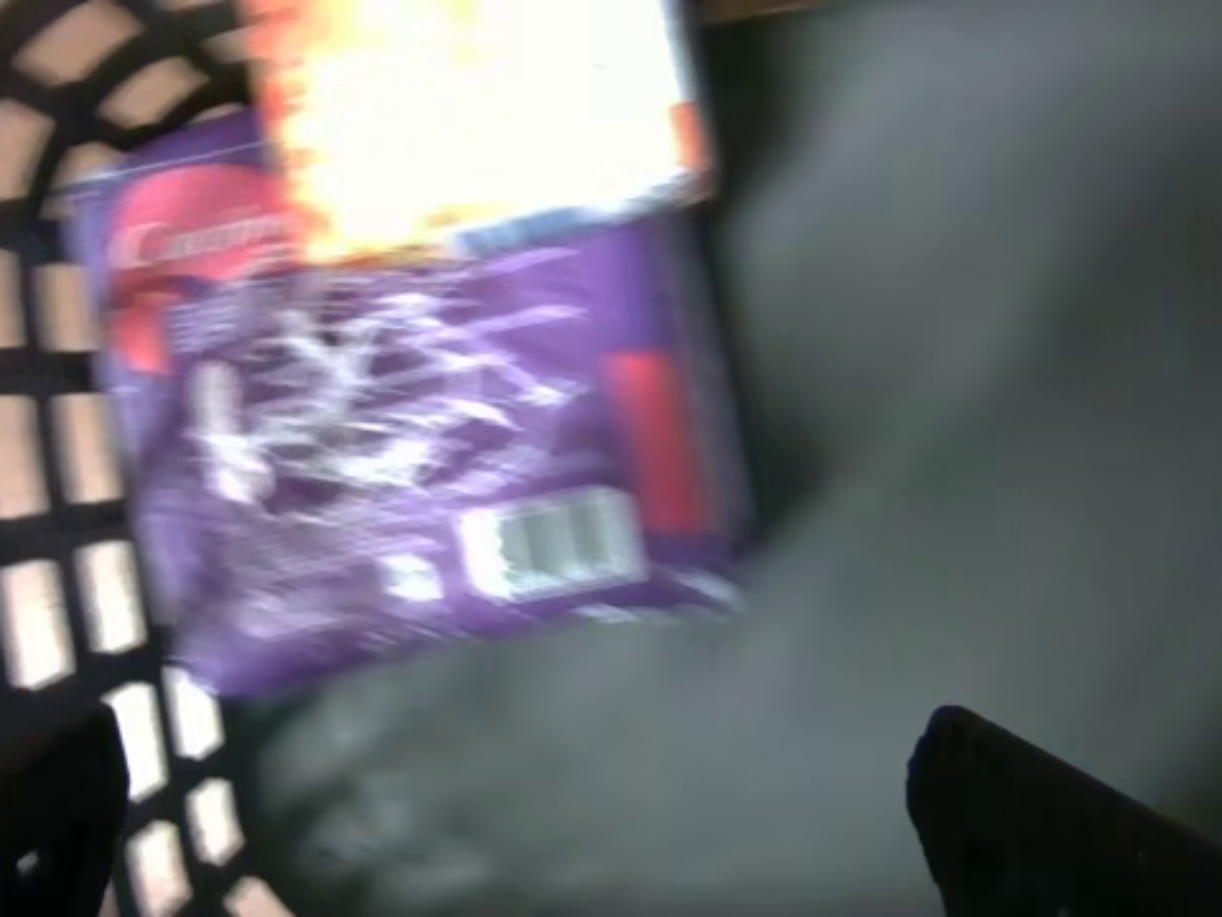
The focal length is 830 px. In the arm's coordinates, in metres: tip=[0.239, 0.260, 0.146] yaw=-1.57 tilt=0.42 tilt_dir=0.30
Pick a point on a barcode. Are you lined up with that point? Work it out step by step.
Barcode: pixel (553, 546)
Spot straight below the gripper: (558, 599)
Gap right in the image ≈ -0.001 m
Gap up in the image ≈ 0.011 m
Image right, in the arm's axes = (cos(yaw), sin(yaw)) = (cos(-1.57), sin(-1.57)) = (0.001, -1.000)
Image up, in the arm's axes = (-sin(yaw), cos(yaw)) = (1.000, 0.001)
Move = gap right * image right + gap up * image up = -0.001 * (0.001, -1.000) + 0.011 * (1.000, 0.001) = (0.011, 0.001) m
New position = tip + move = (0.239, 0.260) + (0.011, 0.001) = (0.250, 0.261) m
Length of the move = sqrt(0.011^2 + 0.001^2) = 0.011 m
Lined up (within 0.02 m)? 0.011 < 0.02, so yes
